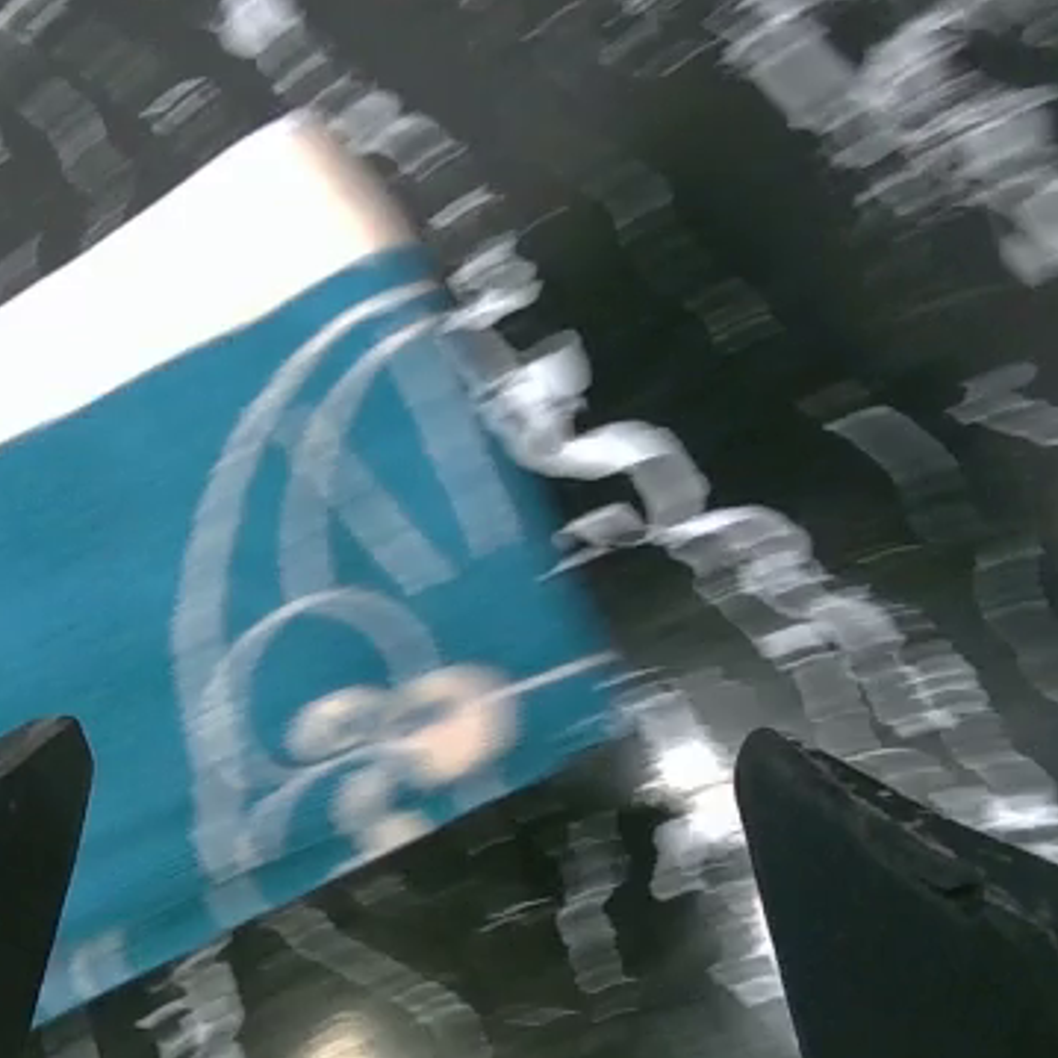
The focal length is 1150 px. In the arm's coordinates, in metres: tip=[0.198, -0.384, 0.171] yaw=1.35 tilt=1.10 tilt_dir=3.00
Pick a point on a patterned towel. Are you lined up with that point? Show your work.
Patterned towel: pixel (254, 549)
Going straight down, the gripper lands at: (501, 827)
Offset right in the picture ~ -0.063 m
Offset up in the picture ~ 0.070 m
Picture right, in the arm's axes = (cos(yaw), sin(yaw)) = (cos(1.35), sin(1.35)) = (0.219, 0.976)
Picture up, in the arm's axes = (-sin(yaw), cos(yaw)) = (-0.976, 0.219)
Move = offset right * picture right + offset up * picture up = -0.063 * (0.219, 0.976) + 0.070 * (-0.976, 0.219) = (-0.082, -0.046) m
Target = tip + move = (0.198, -0.384) + (-0.082, -0.046) = (0.116, -0.430) m
Distance to move = sqrt((-0.082)**2 + (-0.046)**2) = 0.094 m
Lined up (within 0.02 m)? 0.094 >= 0.02, so no
